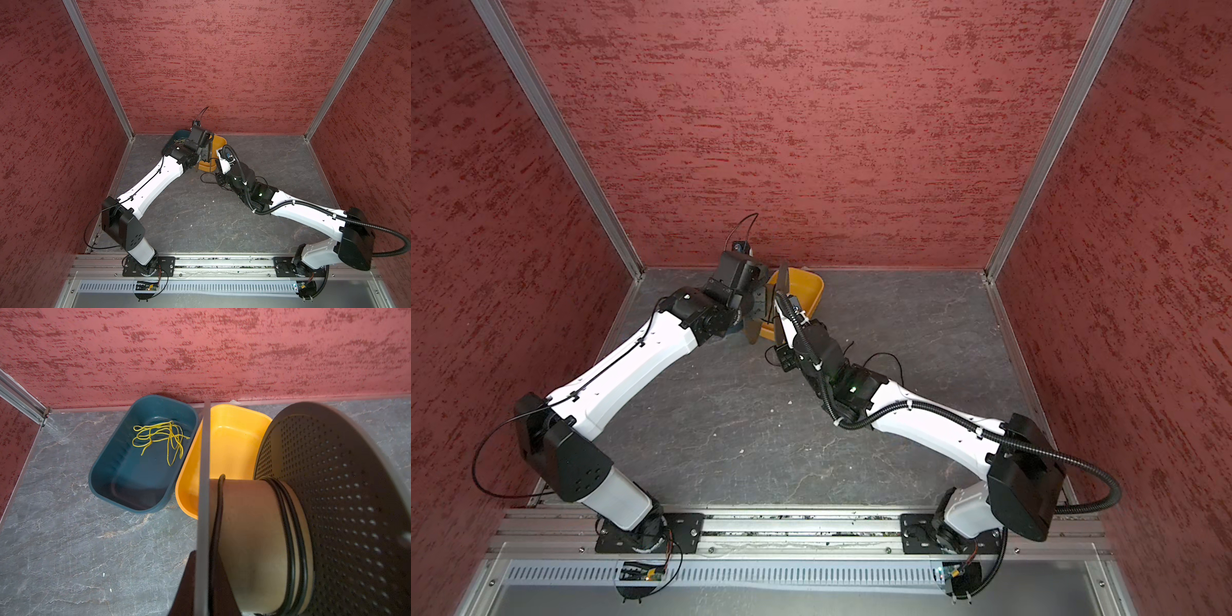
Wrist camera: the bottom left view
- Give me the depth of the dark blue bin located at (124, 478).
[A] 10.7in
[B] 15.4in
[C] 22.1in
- B
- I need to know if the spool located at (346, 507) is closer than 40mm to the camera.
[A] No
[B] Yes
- A
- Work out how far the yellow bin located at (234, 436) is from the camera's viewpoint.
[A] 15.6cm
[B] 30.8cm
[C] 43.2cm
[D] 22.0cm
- C
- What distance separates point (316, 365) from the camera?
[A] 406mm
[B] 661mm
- A
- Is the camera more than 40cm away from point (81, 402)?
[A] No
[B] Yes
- B
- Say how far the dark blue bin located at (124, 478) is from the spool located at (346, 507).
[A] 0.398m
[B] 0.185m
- A
